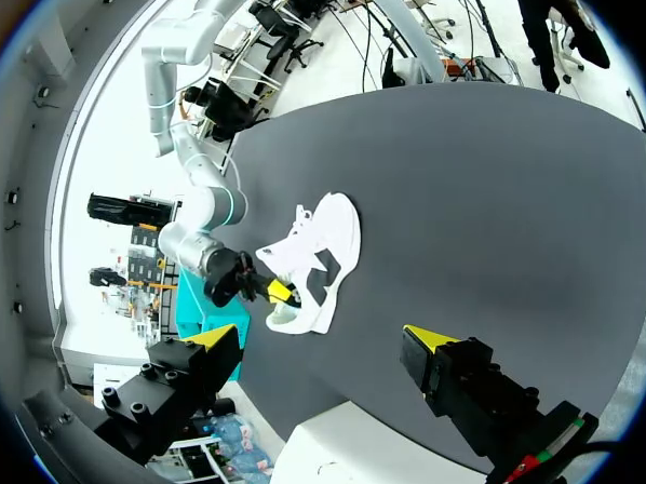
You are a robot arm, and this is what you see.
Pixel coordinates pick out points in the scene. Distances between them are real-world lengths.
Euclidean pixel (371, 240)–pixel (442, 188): 6.4 in
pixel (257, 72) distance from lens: 97.2 in
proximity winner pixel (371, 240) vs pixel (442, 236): Pixel (442, 236)
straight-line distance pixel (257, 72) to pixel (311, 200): 122.3 in
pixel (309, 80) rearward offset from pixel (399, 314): 71.8 in
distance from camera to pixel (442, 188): 13.3 in
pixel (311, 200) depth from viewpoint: 21.7 in
